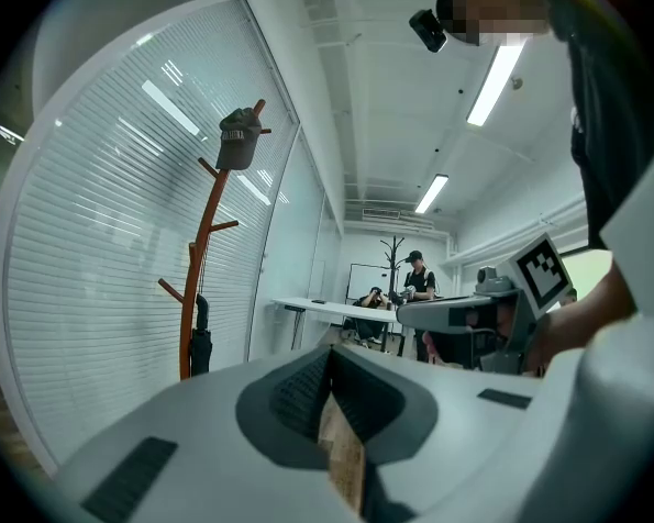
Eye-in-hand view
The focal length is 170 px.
The nearer to the camera, of the spot at pixel (x=300, y=182) and the umbrella at pixel (x=200, y=346), is the umbrella at pixel (x=200, y=346).
The nearer to the camera, of the spot at pixel (x=361, y=221) and the spot at pixel (x=259, y=319), is the spot at pixel (x=259, y=319).
The nearer to the camera, of the spot at pixel (x=184, y=212) and the spot at pixel (x=399, y=188), is the spot at pixel (x=184, y=212).
